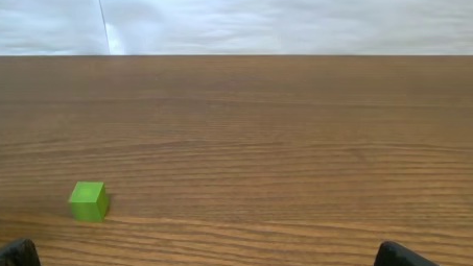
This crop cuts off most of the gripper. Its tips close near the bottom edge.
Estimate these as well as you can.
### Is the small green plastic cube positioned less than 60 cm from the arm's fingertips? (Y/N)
Y

